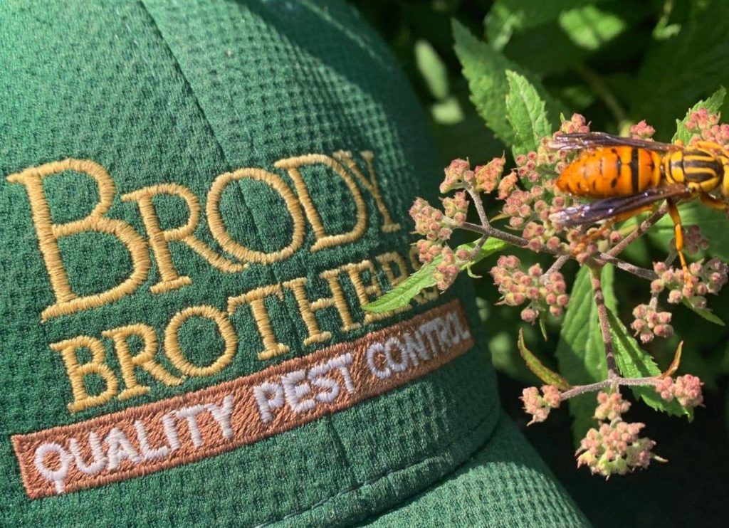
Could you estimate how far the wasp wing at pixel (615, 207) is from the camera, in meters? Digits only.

0.180

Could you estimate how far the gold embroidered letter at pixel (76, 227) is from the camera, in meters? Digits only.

0.187

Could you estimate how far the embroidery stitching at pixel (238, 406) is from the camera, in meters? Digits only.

0.191

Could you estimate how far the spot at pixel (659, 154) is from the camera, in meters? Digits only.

0.191

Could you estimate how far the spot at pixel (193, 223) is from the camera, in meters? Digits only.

0.192

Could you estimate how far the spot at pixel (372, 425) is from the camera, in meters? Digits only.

0.200

